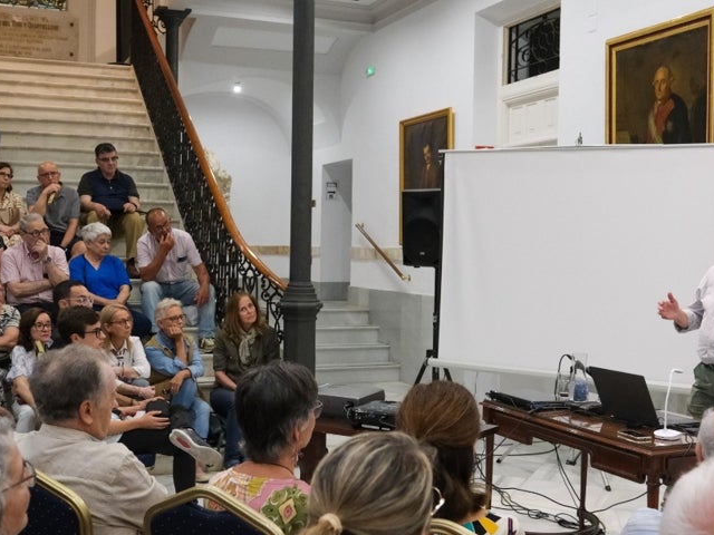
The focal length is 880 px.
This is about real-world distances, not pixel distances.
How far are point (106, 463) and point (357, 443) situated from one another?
1.03 meters

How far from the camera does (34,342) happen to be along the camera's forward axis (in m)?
4.63

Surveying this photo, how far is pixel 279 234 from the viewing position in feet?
37.9

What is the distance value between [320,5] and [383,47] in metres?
0.83

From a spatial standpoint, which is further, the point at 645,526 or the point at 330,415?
the point at 330,415

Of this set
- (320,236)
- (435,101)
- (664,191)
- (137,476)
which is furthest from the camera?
(320,236)

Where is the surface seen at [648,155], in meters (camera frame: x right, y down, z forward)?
(1.79, -0.69, 5.57)

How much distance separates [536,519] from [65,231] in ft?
13.1

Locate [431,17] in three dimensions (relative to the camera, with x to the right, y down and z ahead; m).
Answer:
(0.73, -2.49, 8.93)

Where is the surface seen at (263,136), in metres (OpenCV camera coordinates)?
(-1.23, -1.71, 11.54)

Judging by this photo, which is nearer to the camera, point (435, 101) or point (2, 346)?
point (2, 346)

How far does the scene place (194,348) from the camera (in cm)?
559

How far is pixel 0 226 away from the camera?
234 inches

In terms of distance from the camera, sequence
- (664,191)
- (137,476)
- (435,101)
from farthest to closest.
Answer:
1. (435,101)
2. (664,191)
3. (137,476)

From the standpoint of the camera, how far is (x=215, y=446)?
5077 millimetres

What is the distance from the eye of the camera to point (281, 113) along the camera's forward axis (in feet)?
37.3

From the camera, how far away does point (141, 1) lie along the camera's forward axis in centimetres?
968

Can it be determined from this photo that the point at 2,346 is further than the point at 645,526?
Yes

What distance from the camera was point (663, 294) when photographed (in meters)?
5.52

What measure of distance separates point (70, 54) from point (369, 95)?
5602 millimetres

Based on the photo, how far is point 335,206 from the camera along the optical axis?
36.6 feet

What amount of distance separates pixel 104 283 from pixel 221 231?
1306mm

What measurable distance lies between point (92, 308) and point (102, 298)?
123 cm
